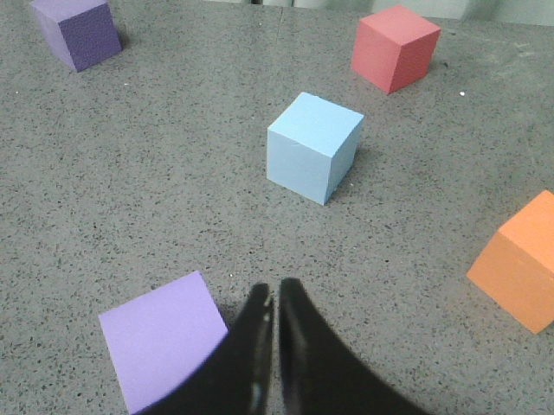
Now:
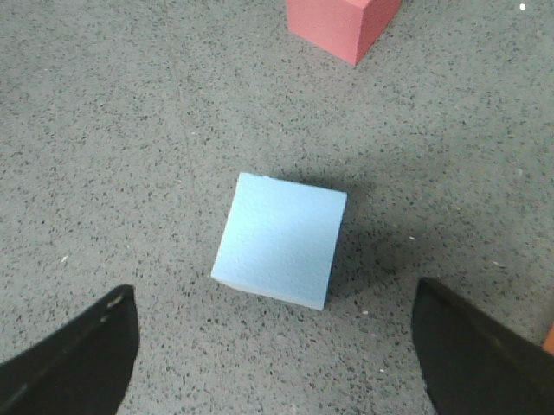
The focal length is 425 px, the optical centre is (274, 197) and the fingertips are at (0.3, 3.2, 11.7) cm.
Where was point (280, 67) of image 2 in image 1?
[339, 83]
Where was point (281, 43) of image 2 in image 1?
[343, 72]
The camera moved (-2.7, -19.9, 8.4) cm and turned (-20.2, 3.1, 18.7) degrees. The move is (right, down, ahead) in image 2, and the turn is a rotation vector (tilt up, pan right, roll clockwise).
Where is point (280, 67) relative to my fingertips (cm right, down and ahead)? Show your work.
Same point in image 1: (339, 83)
Lens distortion: small
Without the rotation = (339, 83) rotated by (20.2, -3.1, -18.7) degrees = (251, -114)
Disparity in y = -114 - 67 = -181 px
Pixels from centre = -114 - 197 = -311 px
Depth = (focal length · move down - pixels from centre · move ahead) / disparity = (425 · (-19.9) - (-311) · 8.4) / (-181) = (-8457.5 - (-2612.4)) / (-181) = -5845.1 / (-181) = 32.3 cm
Right of the camera = (x - centre x) · depth / focal length = (280 - 274) · 32.3 / 425 = 0.5 cm
Down from the camera = (y - centre y) · depth / focal length = (67 - 197) · 32.3 / 425 = -9.9 cm
Offset = (right, down, depth) - fingertips = (0.5, -9.9, 32.3) - (0.3, 3.2, 11.7) = (0.2, -13.1, 20.6) cm
Would closing now pinch that exact spot? no
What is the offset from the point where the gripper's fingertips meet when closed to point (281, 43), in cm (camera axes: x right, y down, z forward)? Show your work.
Same point in image 1: (343, 72)
Lens distortion: small
Without the rotation = (343, 72) rotated by (20.2, -3.1, -18.7) degrees = (251, -131)
Disparity in y = -131 - 43 = -174 px
Pixels from centre = -131 - 197 = -328 px
Depth = (focal length · move down - pixels from centre · move ahead) / disparity = (425 · (-19.9) - (-328) · 8.4) / (-174) = (-8457.5 - (-2755.2)) / (-174) = -5702.3 / (-174) = 32.8 cm
Right of the camera = (x - centre x) · depth / focal length = (281 - 274) · 32.8 / 425 = 0.5 cm
Down from the camera = (y - centre y) · depth / focal length = (43 - 197) · 32.8 / 425 = -11.9 cm
Offset = (right, down, depth) - fingertips = (0.5, -11.9, 32.8) - (0.3, 3.2, 11.7) = (0.2, -15.1, 21.1) cm
Would closing now pinch that exact spot? no
